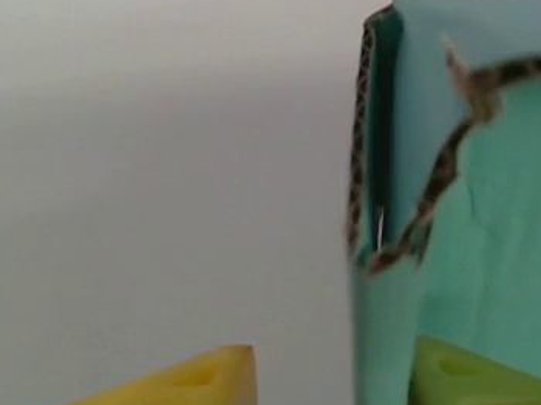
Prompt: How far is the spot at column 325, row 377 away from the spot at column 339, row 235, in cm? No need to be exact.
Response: 7 cm

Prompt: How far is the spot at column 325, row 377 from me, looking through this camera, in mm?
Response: That's 255 mm.

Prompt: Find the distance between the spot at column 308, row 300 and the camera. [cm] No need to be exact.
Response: About 27 cm.

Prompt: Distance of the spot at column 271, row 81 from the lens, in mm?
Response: Looks like 336 mm.

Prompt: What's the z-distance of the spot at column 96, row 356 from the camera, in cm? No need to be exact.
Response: About 24 cm from the camera.

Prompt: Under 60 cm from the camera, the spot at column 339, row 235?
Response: Yes.

